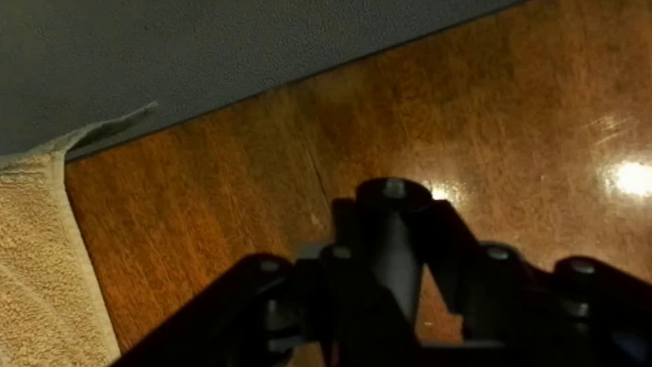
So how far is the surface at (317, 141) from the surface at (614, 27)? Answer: I get 5.6 in.
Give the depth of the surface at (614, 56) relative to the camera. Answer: Somewhere near 9.1 in.
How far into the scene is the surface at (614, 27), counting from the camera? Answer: 8.9 in from the camera.
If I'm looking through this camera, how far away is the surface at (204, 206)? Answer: Estimated at 10.4 in.
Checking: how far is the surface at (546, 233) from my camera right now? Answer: 10.1 in.
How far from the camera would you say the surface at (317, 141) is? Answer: Estimated at 9.8 in.
